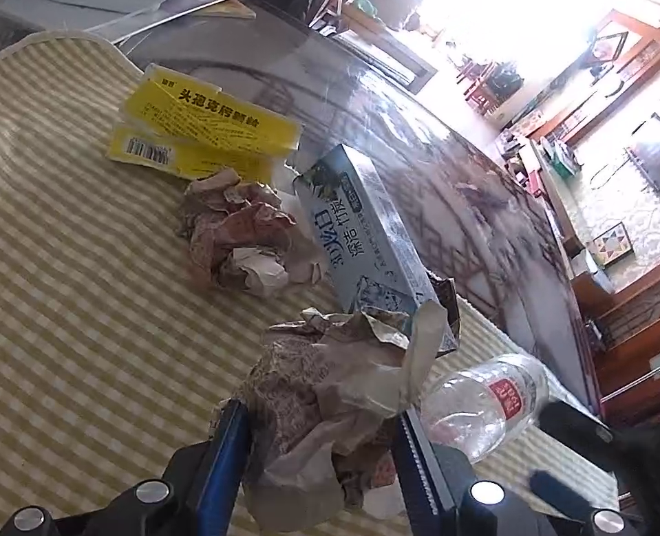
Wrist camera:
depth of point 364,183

about 0.257 metres

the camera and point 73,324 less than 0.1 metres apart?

no

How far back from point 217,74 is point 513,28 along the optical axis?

about 3.771 metres

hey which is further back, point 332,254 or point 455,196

point 455,196

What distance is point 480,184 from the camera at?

about 0.592 metres

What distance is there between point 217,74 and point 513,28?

about 5.183 metres

